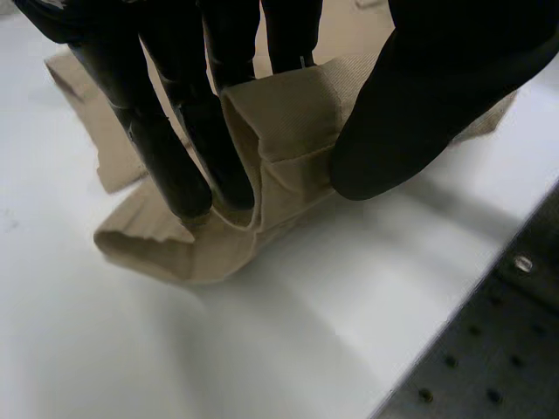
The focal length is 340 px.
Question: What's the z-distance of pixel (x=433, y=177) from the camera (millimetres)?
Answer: 327 mm

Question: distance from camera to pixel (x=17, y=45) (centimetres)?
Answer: 58 cm

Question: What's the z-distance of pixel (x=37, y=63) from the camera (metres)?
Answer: 0.53 m

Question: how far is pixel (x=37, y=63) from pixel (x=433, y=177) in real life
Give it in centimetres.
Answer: 60 cm

